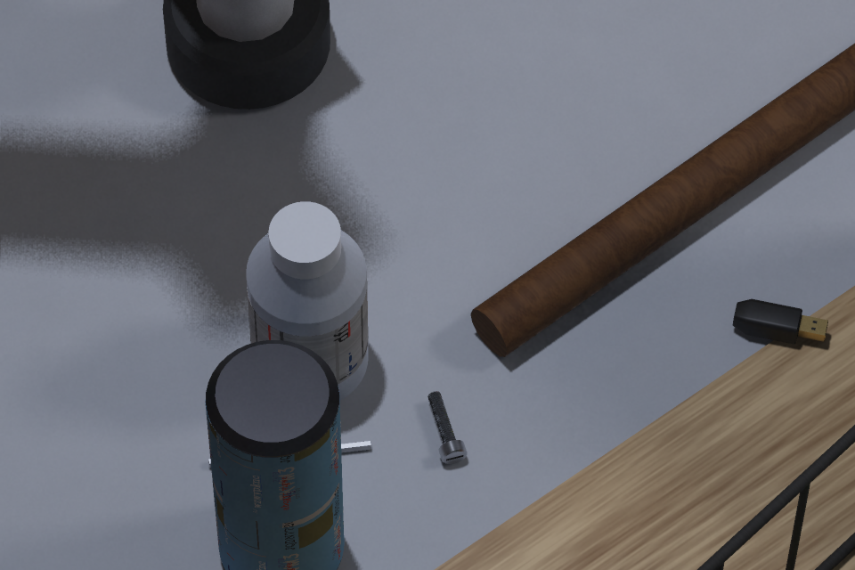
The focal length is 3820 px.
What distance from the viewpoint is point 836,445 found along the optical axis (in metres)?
1.508

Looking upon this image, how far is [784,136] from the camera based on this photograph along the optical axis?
170.4cm

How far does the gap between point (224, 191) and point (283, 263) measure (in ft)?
0.467

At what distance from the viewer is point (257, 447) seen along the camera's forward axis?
1.495 metres

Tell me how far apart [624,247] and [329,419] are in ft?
0.728

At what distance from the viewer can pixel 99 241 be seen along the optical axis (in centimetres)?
170.0

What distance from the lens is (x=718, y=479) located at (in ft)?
5.371

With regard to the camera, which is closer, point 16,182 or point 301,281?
point 301,281

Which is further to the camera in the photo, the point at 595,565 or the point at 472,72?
the point at 472,72

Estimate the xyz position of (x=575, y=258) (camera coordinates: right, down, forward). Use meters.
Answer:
(0.065, -0.011, 1.666)

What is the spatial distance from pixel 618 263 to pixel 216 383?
23.9cm

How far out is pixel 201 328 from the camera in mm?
1677

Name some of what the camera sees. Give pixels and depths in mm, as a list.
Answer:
- plug (777,321): 1664 mm
- bottle (312,290): 1588 mm

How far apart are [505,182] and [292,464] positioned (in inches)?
10.19

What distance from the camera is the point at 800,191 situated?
1715mm

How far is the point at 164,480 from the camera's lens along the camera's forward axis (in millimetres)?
1637

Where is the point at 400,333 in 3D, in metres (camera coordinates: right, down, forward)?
(-0.012, 0.021, 1.676)
